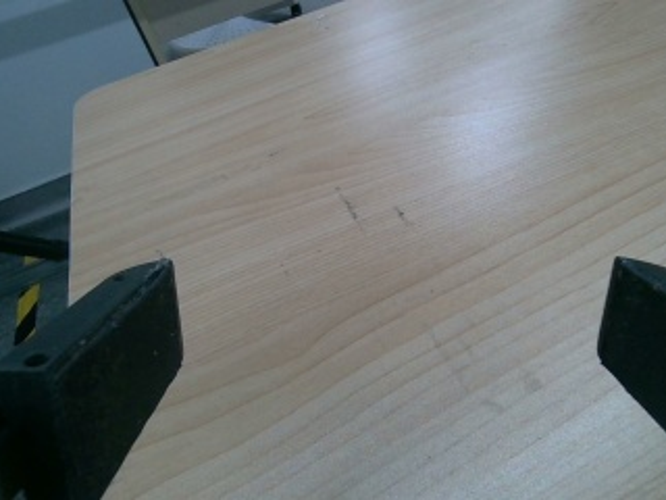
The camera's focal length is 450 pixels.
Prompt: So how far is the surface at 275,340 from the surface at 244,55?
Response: The distance is about 299 millimetres.

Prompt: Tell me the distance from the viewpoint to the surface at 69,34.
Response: That's 1132 millimetres.

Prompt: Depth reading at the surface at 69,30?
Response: It's 1127 millimetres away.

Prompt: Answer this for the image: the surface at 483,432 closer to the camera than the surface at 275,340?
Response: yes

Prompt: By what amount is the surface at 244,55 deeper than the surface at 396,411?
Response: Looks like 236 millimetres.

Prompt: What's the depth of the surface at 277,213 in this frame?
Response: It's 247 millimetres away.

